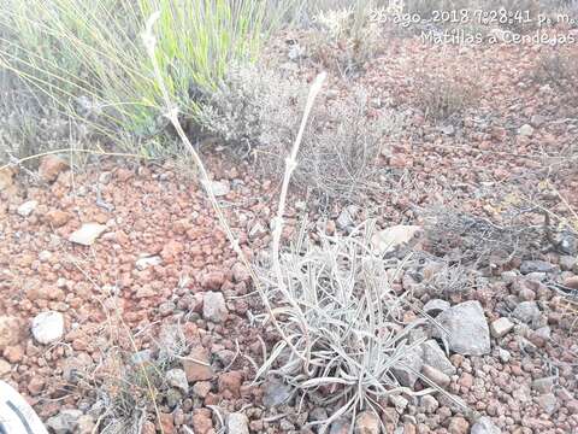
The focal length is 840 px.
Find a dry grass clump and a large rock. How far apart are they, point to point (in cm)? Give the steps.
Dry grass clump: pixel (338, 322), depth ≈ 83.9 cm
Large rock: pixel (465, 329), depth ≈ 90.6 cm
Offset in the image plane ≈ 14.1 cm
Depth offset = 90.6 − 83.9 = 6.7 cm
Straight-line distance = √(offset in the image plane² + depth offset²) = √(14.1² + 6.7²) = 15.6 cm
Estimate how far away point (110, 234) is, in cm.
106.7
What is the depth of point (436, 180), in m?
1.15
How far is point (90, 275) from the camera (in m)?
1.01
